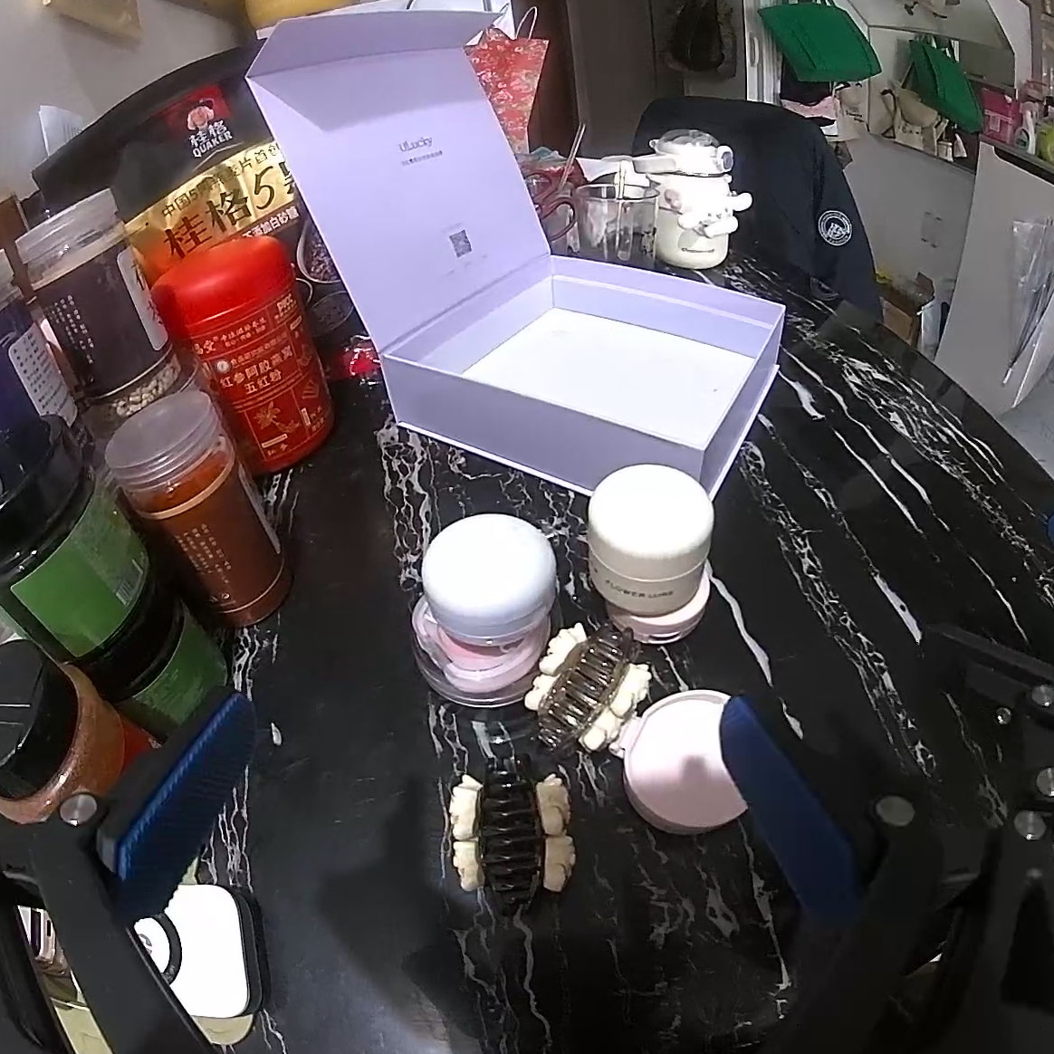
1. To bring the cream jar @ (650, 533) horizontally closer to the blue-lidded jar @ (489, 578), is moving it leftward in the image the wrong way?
no
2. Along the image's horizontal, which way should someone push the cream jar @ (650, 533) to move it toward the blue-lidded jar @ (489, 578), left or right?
left
